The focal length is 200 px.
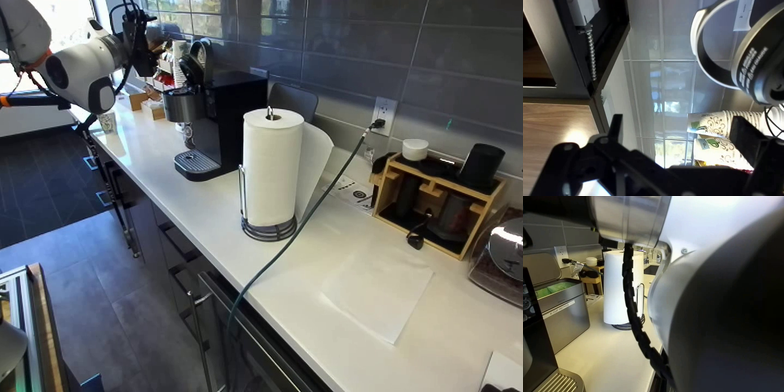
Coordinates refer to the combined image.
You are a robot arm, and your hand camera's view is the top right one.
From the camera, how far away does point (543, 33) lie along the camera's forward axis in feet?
0.82

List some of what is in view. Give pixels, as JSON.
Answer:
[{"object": "chamber lid", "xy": [770, 56]}]

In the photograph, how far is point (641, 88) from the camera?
0.74m

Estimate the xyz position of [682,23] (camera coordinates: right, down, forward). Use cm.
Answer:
(7.9, -20.7, 56.2)

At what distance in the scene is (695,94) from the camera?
737mm

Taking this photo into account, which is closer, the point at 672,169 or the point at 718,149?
the point at 672,169

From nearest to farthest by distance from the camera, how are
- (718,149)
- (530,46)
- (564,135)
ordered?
(564,135), (530,46), (718,149)

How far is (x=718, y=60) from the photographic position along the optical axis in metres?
0.63

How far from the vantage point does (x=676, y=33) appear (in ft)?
1.91

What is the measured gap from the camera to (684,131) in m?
0.89

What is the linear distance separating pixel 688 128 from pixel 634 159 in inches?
22.95

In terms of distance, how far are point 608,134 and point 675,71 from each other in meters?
0.57

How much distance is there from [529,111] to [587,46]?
153mm

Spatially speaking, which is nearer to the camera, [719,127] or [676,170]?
[676,170]

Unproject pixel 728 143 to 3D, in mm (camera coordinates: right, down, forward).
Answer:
(213, 132, 593)

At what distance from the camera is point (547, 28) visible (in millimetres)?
247

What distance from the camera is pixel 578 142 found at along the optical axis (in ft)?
1.27

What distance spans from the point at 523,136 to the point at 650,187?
40.8cm
